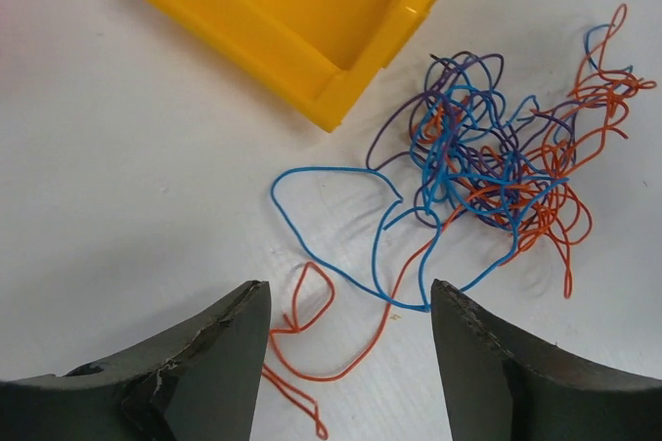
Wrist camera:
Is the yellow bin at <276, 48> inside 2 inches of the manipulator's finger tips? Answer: No
